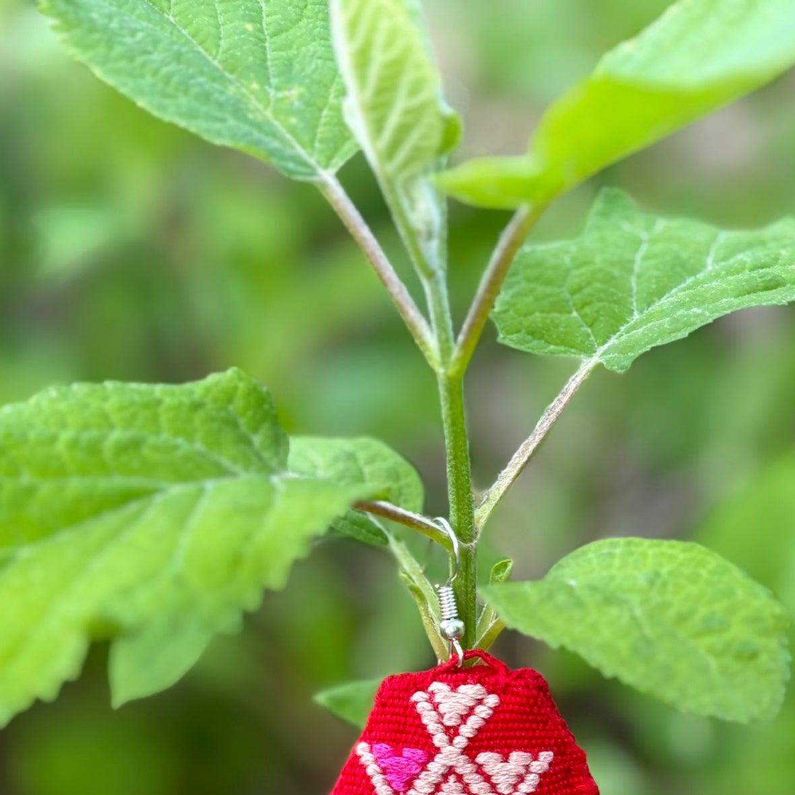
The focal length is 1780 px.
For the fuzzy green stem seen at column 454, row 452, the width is 0.3 cm.
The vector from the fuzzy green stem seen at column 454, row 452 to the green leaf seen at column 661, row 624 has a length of 3.8 cm.
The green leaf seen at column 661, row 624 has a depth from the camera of 20.1 cm.
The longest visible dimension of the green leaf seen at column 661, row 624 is 3.5 cm.
